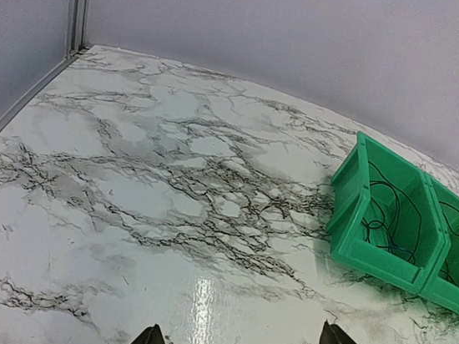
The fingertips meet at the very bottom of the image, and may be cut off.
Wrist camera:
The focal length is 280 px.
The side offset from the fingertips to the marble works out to 0.085 metres left.
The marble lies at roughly 0.277 metres from the camera.
